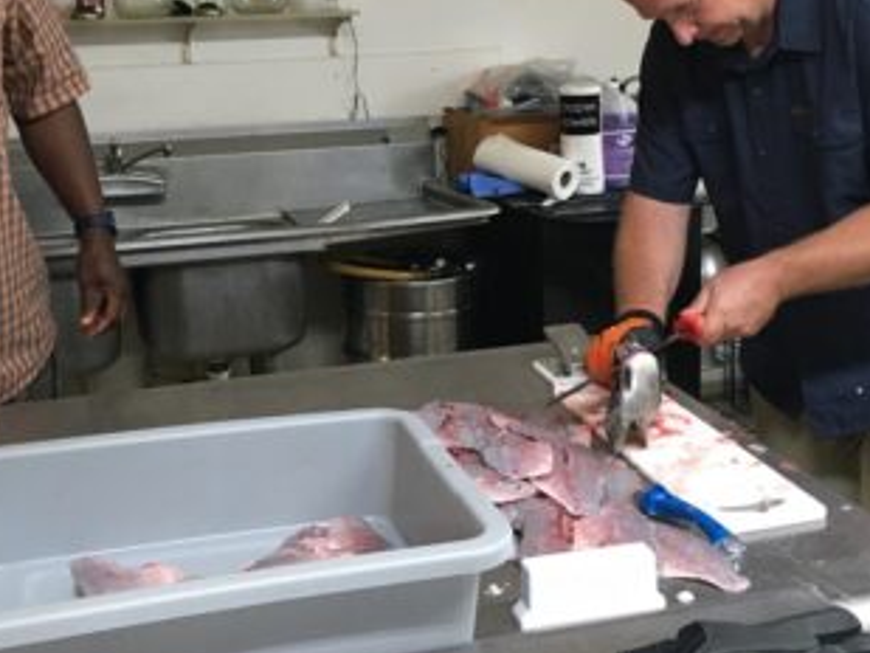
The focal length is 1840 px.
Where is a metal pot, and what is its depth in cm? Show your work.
Pixel: (406, 308)
Edges: (347, 311), (468, 305)
Size in the image = √((468 − 347)² + (311 − 305)²) = 121 px
True size ≈ 25.4 cm
Depth = focal length × true size ÷ size in the image = 1840 × 25.4 ÷ 121 = 386.2 cm
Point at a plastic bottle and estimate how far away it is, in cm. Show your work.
Pixel: (584, 133)
Edges: (575, 83), (592, 192)
Size in the image = √((592 − 575)² + (192 − 83)²) = 110 px
True size ≈ 23.6 cm
Depth = focal length × true size ÷ size in the image = 1840 × 23.6 ÷ 110 = 394.8 cm
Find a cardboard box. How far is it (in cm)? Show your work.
Pixel: (494, 125)
Edges: (449, 139), (558, 125)
Size in the image = √((558 − 449)² + (139 − 125)²) = 110 px
True size ≈ 24.4 cm
Depth = focal length × true size ÷ size in the image = 1840 × 24.4 ÷ 110 = 408.1 cm
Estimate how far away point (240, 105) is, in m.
4.176
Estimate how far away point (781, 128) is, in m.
2.686
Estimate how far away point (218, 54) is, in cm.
413.2
